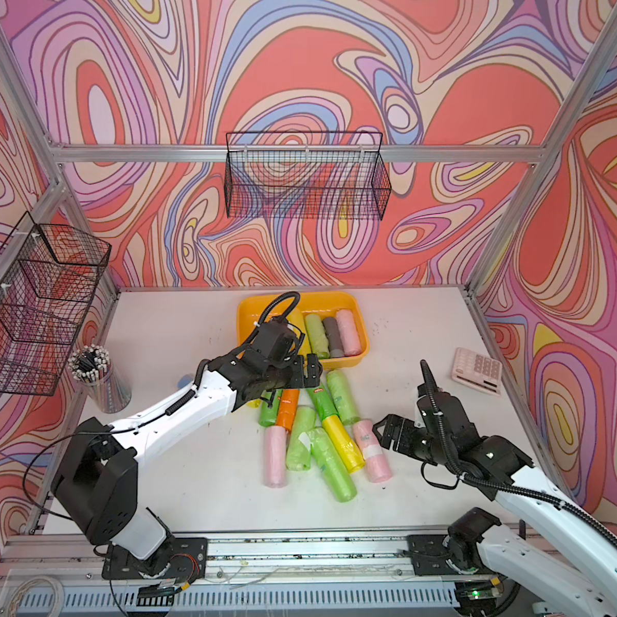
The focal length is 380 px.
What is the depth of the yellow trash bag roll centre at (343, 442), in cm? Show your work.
Edges: (326, 416), (360, 469)
True size ≈ 13.8 cm
Apparent size = √((360 - 326)² + (469 - 416)²) = 63 px
Distance from the camera = focal length × true size / apparent size = 380 × 13.8 / 63 = 83.2 cm
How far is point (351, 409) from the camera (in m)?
0.934
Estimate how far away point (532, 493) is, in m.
0.503
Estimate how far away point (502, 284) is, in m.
1.115
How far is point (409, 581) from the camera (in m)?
0.728
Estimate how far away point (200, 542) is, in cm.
75.8
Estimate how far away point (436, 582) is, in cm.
72.7
